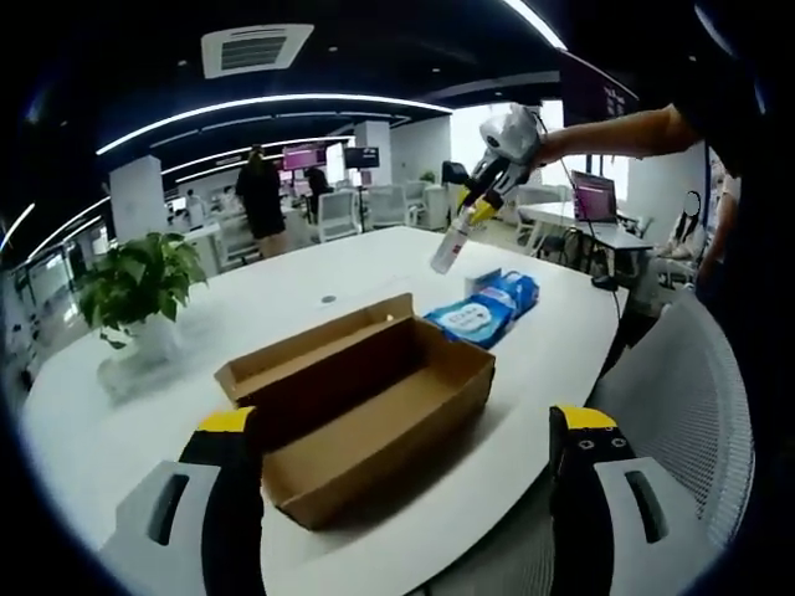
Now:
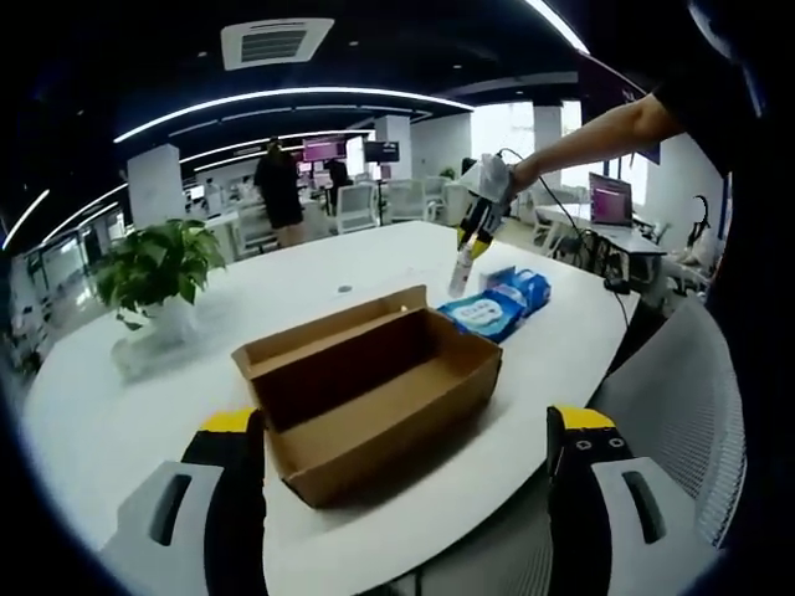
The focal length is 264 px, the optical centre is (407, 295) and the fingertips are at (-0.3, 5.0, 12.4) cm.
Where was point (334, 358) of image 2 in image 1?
[321, 372]
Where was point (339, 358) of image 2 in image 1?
[326, 372]
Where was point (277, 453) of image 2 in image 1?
[268, 477]
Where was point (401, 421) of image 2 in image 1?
[398, 437]
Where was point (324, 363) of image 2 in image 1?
[311, 378]
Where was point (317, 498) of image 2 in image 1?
[313, 520]
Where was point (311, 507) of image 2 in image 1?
[307, 529]
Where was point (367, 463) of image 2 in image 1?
[363, 480]
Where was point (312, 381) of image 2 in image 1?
[299, 399]
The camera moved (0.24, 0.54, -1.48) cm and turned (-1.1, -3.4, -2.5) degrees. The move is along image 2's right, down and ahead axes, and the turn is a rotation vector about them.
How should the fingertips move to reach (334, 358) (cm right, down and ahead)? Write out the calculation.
Same point in image 1: (321, 372)
Lens distortion: small
With the camera's turn undone = (321, 372) rotated by (1.1, 3.4, 2.5) degrees = (335, 362)
Shift in y = 362 − 358 = 4 px, too small to triangulate
Depth by eye ≈ 34.7 cm
Right of the camera ≈ -10.0 cm
Down from the camera ≈ 8.6 cm
From the fingertips = (right, down, depth) − fingertips = (-10.0, 8.6, 34.7) − (-0.3, 5.0, 12.4) = (-9.7, 3.6, 22.3) cm
If I closed now, would that point be between the fingertips? no
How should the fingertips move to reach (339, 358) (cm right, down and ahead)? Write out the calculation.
Same point in image 1: (326, 372)
Lens distortion: small
With the camera's turn undone = (326, 372) rotated by (1.1, 3.4, 2.5) degrees = (340, 362)
Shift in y = 362 − 358 = 4 px, too small to triangulate
Depth by eye ≈ 35.2 cm
Right of the camera ≈ -9.4 cm
Down from the camera ≈ 8.7 cm
From the fingertips = (right, down, depth) − fingertips = (-9.4, 8.7, 35.2) − (-0.3, 5.0, 12.4) = (-9.1, 3.7, 22.8) cm
If I closed now, would that point be between the fingertips? no
